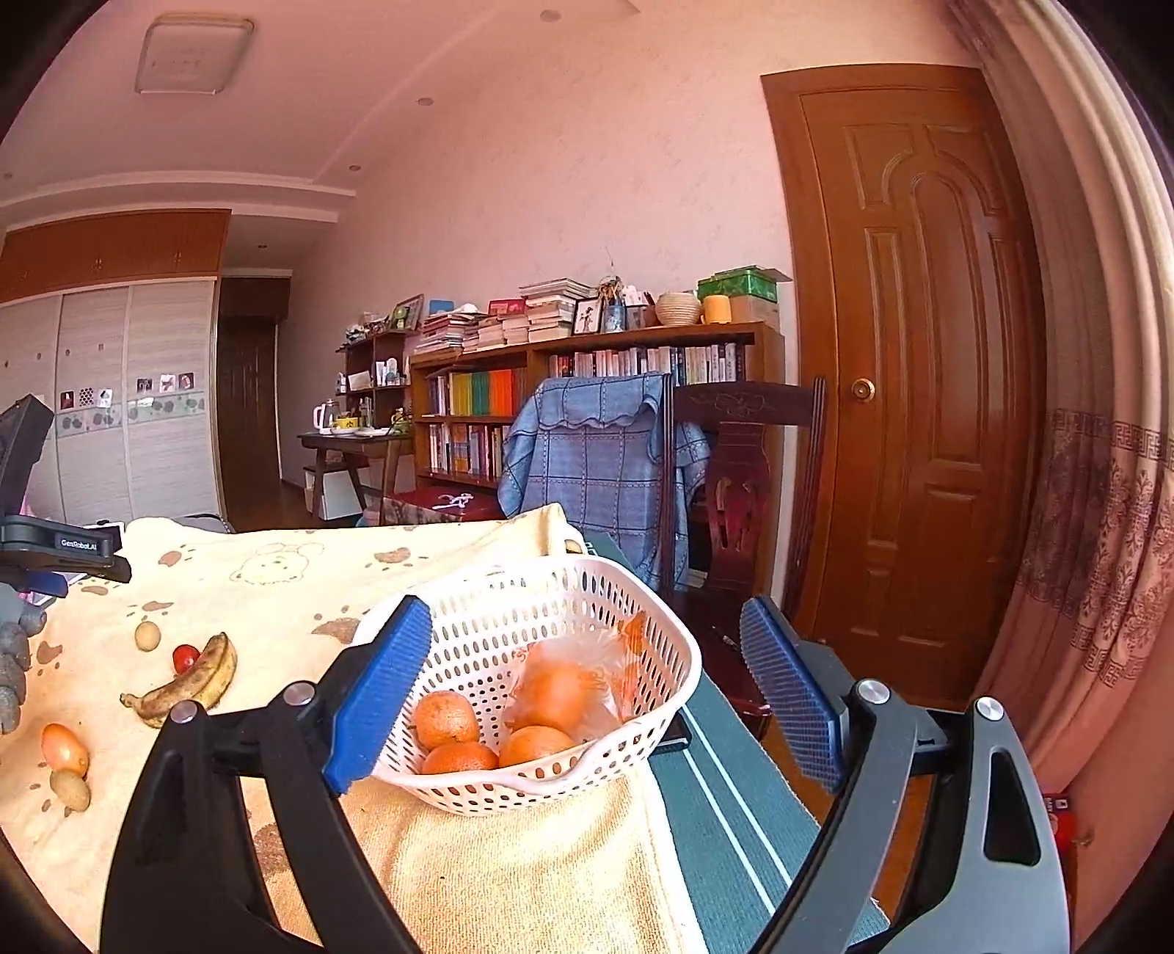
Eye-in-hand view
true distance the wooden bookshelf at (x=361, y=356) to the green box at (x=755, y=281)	2.559 m.
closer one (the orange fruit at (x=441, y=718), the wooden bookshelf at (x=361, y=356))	The orange fruit.
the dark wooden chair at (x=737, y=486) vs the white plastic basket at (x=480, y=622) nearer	The white plastic basket.
